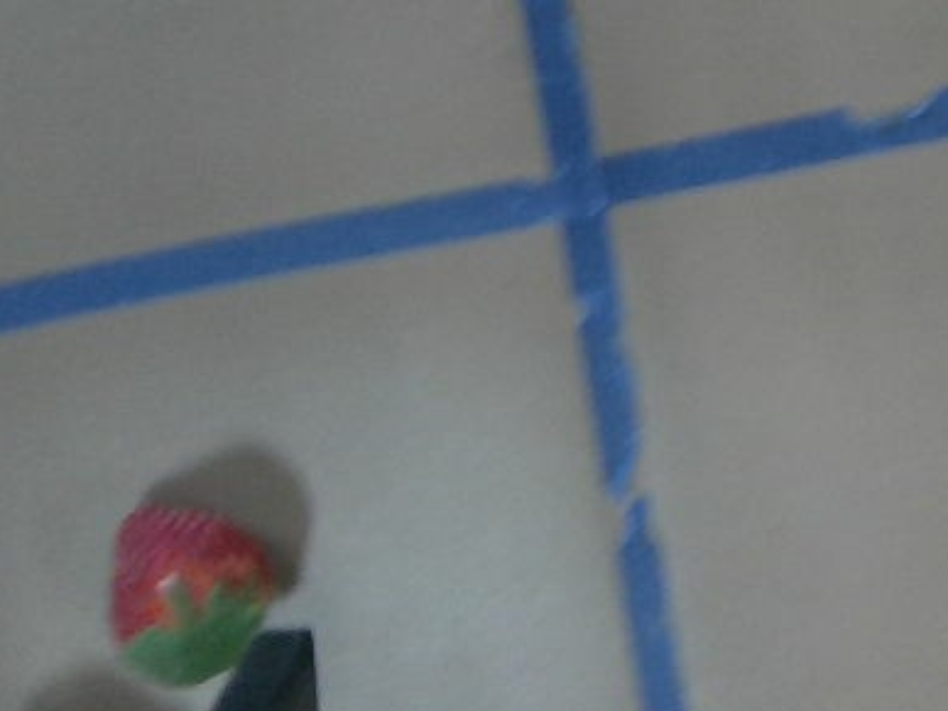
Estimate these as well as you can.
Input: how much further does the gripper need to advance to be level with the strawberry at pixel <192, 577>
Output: roughly 6.3 cm
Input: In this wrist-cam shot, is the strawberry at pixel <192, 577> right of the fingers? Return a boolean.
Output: false
